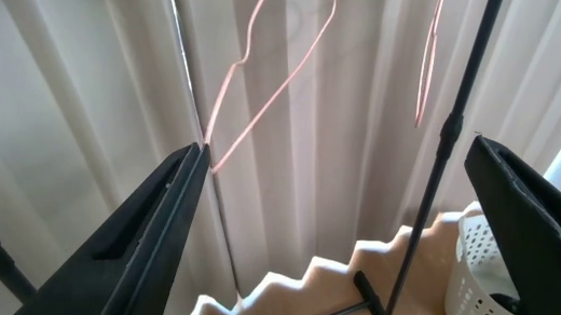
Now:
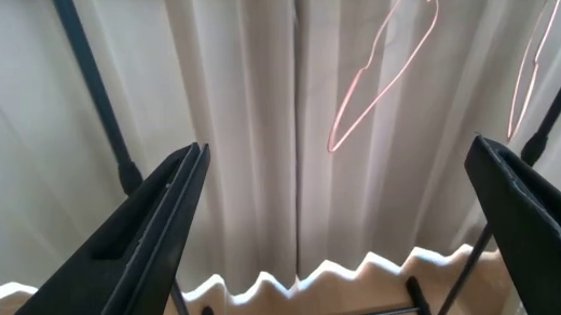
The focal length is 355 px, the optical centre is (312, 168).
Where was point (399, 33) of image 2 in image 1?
[302, 22]
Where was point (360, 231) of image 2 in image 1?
[300, 236]
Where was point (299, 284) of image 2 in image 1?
[243, 302]
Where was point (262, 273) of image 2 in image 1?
[201, 297]
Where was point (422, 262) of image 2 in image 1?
[367, 254]
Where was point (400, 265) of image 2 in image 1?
[347, 263]
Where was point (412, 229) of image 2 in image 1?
[353, 223]
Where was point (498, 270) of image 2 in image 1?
[439, 246]
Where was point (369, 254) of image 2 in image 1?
[314, 258]
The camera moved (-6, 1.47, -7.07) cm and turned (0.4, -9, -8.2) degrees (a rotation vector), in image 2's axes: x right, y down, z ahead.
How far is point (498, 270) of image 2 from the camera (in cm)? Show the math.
Same point in image 1: (439, 246)
Lens distortion: small
Without the rotation = (439, 246) rotated by (-0.4, 9, 8.2) degrees = (492, 277)
Parallax in y = 277 - 270 = 7 px, too small to triangulate
Depth ≈ 143.7 cm
